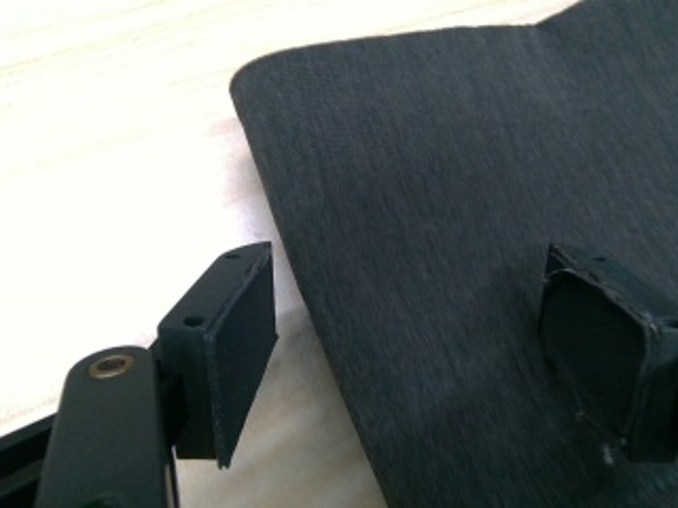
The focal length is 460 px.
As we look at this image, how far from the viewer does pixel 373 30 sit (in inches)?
6.20

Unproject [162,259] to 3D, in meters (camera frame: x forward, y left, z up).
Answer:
(0.122, 0.045, -0.001)

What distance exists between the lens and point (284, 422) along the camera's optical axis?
4.20 inches

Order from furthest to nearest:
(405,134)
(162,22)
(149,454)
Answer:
(162,22), (405,134), (149,454)

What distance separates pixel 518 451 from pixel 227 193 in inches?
3.77

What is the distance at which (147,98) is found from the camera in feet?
0.466

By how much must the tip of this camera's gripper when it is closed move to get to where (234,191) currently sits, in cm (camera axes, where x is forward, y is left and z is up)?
(1.8, 4.6, 2.5)

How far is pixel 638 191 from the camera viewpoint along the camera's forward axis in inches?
4.38

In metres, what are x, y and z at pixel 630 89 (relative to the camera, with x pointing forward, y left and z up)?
(0.126, -0.084, 0.047)

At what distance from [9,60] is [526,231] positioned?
158 millimetres

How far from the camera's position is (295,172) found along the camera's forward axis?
102 millimetres

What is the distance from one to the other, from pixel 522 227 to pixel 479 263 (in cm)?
1.4

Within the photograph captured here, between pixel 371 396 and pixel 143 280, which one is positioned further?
pixel 143 280

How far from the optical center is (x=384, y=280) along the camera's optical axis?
97 millimetres

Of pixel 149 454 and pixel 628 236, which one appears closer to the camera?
pixel 149 454

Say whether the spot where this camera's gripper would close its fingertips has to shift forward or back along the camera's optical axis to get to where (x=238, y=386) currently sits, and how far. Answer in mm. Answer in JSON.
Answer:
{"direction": "back", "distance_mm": 36}

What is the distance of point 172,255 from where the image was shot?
0.122 m

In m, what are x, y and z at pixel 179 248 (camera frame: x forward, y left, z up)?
(0.123, 0.041, 0.001)

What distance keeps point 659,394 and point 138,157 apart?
0.133 m

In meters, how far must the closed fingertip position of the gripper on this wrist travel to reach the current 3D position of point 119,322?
0.071

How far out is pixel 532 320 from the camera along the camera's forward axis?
0.094m

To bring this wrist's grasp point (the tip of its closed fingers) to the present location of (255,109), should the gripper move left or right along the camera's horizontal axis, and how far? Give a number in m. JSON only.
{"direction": "left", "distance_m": 0.037}

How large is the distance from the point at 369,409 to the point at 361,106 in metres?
0.068

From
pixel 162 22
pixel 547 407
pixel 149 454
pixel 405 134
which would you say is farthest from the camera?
pixel 162 22

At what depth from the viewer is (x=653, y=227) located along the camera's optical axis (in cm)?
10.6
